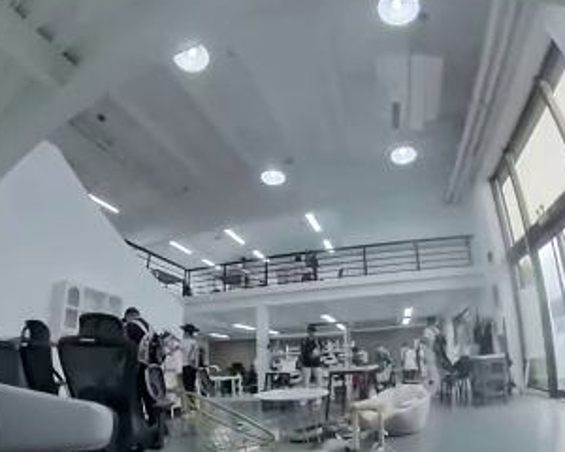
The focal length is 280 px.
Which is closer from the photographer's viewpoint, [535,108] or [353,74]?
[535,108]

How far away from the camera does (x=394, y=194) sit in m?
7.058

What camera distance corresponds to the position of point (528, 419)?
5.841ft

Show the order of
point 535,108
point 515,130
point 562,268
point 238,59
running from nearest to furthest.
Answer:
point 562,268 < point 535,108 < point 515,130 < point 238,59

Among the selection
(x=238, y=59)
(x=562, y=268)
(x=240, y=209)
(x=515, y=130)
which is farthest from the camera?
(x=240, y=209)

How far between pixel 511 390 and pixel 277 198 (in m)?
6.937

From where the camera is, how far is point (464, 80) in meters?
4.211

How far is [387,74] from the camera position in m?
4.355

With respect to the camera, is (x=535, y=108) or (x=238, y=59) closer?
(x=535, y=108)

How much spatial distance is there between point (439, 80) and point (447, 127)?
130.8 centimetres

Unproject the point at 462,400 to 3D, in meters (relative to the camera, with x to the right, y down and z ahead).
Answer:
(2.890, 2.764, 3.369)

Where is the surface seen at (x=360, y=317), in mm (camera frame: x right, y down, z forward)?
(1837, 2154, 6328)

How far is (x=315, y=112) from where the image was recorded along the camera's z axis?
5.726 m

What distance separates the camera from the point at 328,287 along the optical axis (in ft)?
20.414

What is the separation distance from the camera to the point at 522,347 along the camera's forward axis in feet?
11.157

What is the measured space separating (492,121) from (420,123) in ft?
4.336

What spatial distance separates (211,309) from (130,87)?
5101 millimetres

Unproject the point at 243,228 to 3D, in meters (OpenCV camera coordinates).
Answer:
(-1.085, 0.067, 8.279)

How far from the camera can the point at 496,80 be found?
346.0 centimetres

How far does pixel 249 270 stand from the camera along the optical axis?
299.47 inches

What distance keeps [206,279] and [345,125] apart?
5245mm

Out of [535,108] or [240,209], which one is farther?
[240,209]

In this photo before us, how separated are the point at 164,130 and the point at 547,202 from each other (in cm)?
729.2
